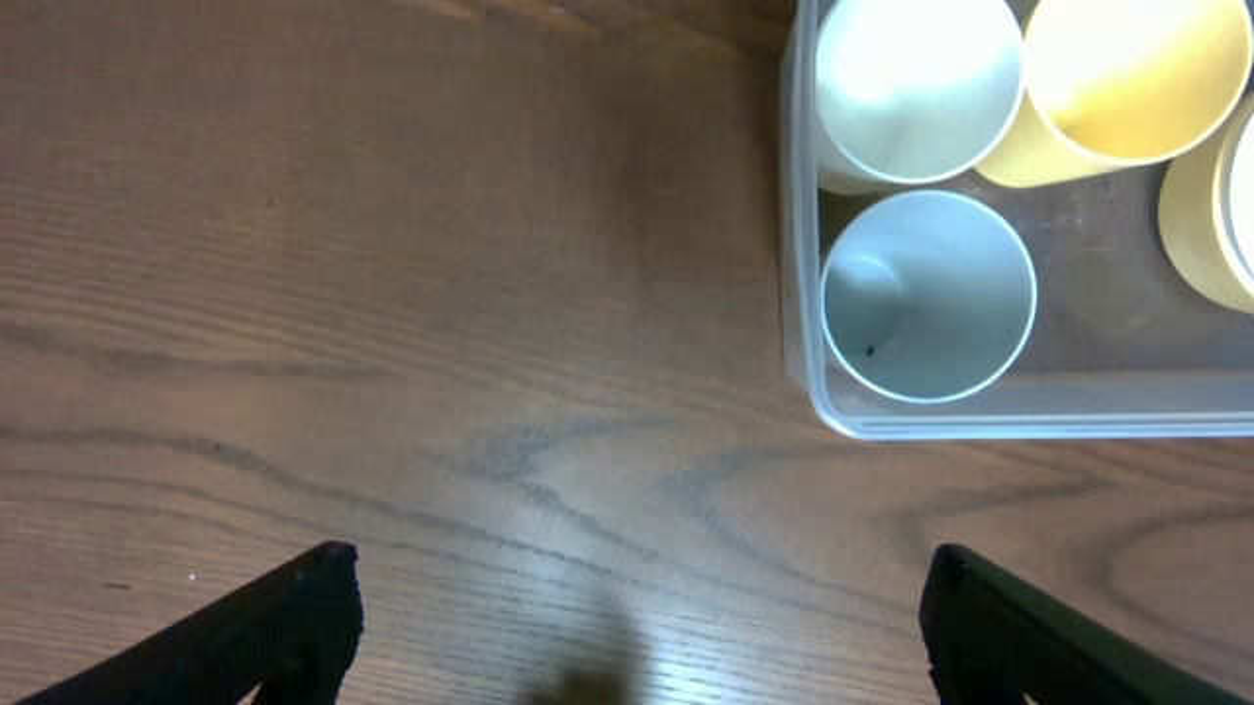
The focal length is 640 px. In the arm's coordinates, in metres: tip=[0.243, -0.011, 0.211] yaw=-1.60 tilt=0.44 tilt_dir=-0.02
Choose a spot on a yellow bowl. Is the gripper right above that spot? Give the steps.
Yellow bowl: pixel (1133, 61)
Where the gripper would land: (631, 415)
Error right in the picture ≈ 0.192 m
Error up in the picture ≈ 0.145 m
Picture right, in the arm's axes = (cos(yaw), sin(yaw)) = (cos(-1.60), sin(-1.60)) = (-0.029, -1.000)
Picture up, in the arm's axes = (-sin(yaw), cos(yaw)) = (1.000, -0.029)
Move = error right × picture right + error up × picture up = 0.192 × (-0.029, -1.000) + 0.145 × (1.000, -0.029) = (0.139, -0.196) m
New position = tip + move = (0.243, -0.011) + (0.139, -0.196) = (0.382, -0.207) m
Length of the move = √(0.139² + (-0.196)²) = 0.240 m
Lined up (within 0.02 m)? 0.240 ≥ 0.02, so no
